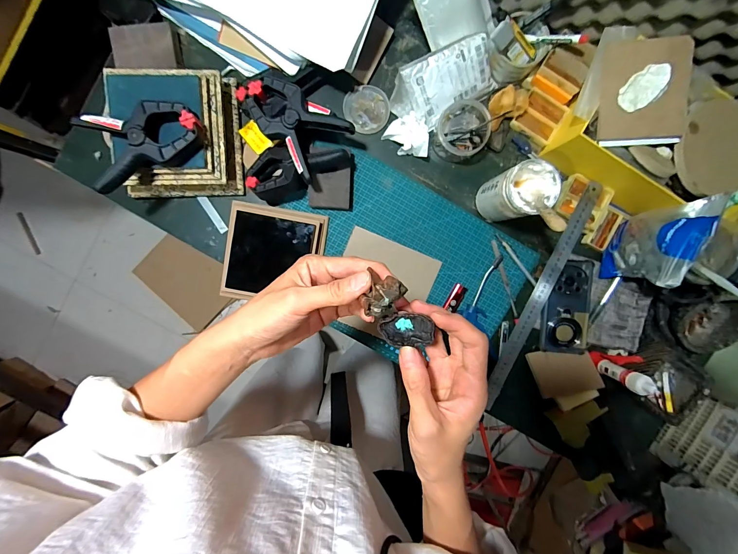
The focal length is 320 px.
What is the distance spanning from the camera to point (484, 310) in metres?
0.59

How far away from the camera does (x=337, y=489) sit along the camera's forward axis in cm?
28.4

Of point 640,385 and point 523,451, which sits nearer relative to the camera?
point 640,385

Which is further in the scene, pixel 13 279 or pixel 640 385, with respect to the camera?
pixel 13 279

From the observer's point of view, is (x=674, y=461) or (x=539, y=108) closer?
(x=539, y=108)

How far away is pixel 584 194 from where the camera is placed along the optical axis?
0.54 metres

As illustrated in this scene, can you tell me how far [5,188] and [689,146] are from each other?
80.28 inches

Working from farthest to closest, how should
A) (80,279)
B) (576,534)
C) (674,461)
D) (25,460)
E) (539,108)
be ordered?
1. (80,279)
2. (674,461)
3. (576,534)
4. (539,108)
5. (25,460)

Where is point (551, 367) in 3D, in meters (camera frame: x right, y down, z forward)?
(0.325, 0.161, 0.575)

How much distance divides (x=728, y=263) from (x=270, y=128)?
2.326 feet

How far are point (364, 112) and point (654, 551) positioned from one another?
4.634 feet

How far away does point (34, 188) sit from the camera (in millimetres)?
1245

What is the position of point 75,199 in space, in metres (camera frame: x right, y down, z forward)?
(-1.119, -0.296, 1.238)

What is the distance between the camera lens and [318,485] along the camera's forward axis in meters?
0.28

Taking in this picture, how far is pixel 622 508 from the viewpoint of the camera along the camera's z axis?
103.7 centimetres

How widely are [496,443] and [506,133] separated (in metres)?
1.32

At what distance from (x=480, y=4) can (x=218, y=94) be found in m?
0.42

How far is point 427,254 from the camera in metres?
0.58

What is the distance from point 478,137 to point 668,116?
243 mm

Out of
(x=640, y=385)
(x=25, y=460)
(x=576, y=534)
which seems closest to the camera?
(x=25, y=460)

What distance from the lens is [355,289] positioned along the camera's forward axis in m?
0.23

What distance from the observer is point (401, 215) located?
577 millimetres

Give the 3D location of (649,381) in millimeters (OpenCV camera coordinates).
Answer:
(430, 161, 496)
